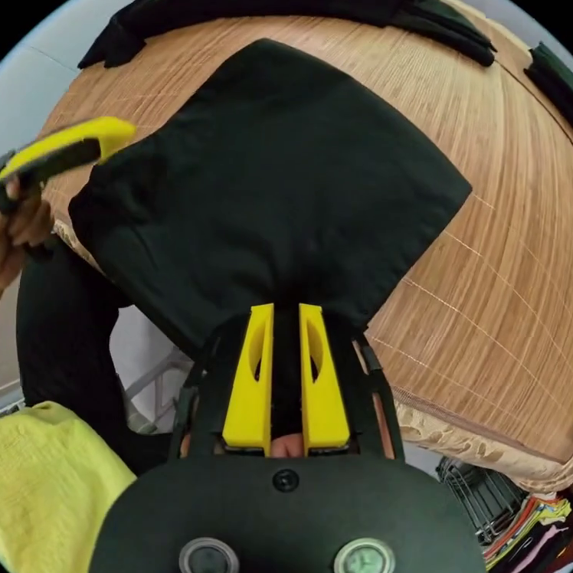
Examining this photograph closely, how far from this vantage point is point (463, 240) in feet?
0.641

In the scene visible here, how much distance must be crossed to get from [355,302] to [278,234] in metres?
0.089

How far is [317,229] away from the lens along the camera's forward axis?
0.595 ft

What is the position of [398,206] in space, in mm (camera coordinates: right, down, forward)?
(97, -73, 166)

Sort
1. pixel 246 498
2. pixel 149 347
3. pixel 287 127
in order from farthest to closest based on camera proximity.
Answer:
pixel 149 347
pixel 287 127
pixel 246 498

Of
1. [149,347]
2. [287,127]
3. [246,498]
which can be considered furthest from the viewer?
[149,347]

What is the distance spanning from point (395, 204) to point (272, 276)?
127mm

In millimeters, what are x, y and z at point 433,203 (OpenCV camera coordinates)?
(131, -79, 159)

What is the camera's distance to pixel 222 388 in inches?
2.73

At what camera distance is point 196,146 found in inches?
7.55

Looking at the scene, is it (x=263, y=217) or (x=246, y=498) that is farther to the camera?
(x=263, y=217)

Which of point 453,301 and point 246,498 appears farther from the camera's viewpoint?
point 453,301

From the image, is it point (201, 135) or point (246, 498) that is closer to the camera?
point (246, 498)

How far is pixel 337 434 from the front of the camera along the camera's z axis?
0.054m

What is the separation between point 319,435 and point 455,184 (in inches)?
9.19

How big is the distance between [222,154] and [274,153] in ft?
0.174

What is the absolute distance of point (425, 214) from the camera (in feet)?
0.530

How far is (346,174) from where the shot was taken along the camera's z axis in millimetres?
174

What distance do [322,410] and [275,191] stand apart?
179mm

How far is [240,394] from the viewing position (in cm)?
6.7

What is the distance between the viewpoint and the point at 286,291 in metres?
0.189

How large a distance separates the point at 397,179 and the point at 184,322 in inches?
9.53

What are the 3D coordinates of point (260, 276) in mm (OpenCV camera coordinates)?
(-24, -9, 191)
